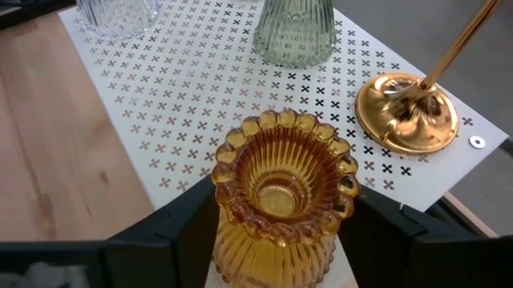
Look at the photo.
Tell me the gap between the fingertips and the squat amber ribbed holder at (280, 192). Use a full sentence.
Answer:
The gap between the jaw tips and the squat amber ribbed holder at (280, 192) is about 5 mm.
